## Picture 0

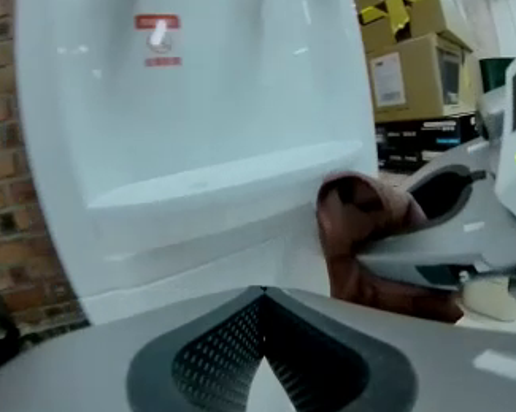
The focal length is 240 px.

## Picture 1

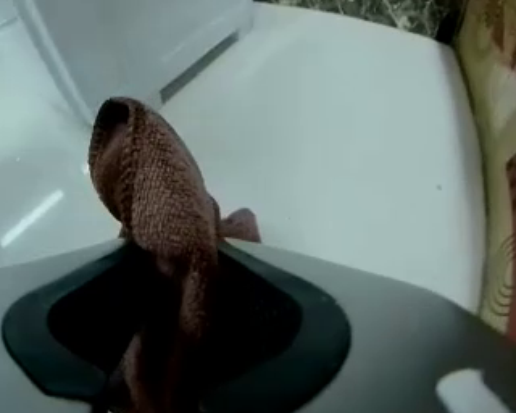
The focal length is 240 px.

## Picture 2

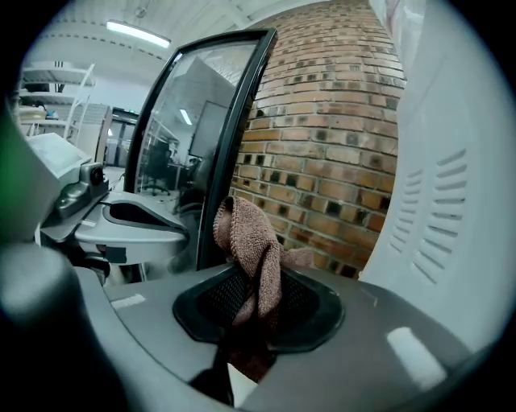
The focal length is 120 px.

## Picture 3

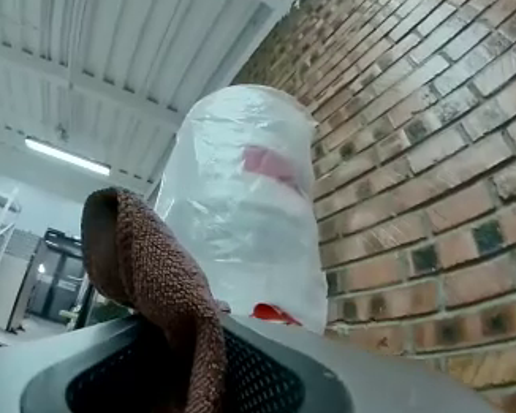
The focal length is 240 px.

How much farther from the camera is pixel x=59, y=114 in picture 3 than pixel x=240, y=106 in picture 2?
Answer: 1988 mm.
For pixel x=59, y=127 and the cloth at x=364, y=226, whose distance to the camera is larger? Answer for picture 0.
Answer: The cloth at x=364, y=226.
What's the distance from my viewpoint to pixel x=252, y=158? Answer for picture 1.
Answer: 193 mm.
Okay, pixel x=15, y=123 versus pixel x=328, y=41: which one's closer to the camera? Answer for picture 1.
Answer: Pixel x=15, y=123.
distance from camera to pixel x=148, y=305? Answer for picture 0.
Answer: 150 mm.
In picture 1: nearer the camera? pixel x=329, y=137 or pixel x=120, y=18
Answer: Pixel x=120, y=18.
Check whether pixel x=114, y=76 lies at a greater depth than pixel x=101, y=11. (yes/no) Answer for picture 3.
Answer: Yes.
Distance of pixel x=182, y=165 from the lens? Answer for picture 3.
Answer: 342 mm.
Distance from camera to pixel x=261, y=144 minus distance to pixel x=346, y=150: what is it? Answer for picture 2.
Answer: 187 mm.
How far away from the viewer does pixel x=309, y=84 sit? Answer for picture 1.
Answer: 241 mm.
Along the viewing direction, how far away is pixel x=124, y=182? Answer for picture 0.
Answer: 151 mm.
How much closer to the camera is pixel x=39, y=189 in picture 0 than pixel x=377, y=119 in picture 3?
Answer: 448 mm.
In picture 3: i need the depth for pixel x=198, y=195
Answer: 298 mm.
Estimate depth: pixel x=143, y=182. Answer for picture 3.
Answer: 3434 mm.
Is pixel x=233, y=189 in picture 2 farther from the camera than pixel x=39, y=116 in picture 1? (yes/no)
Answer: Yes.
